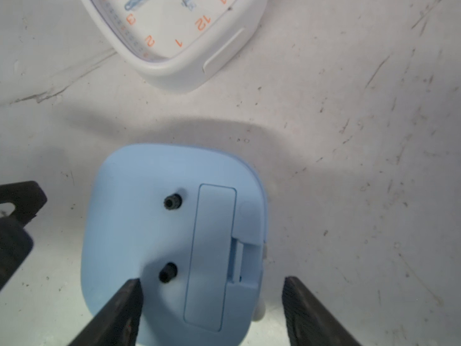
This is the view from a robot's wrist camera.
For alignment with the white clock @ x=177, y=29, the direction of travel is left.
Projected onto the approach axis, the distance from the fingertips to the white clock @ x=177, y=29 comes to 7.2 centimetres.
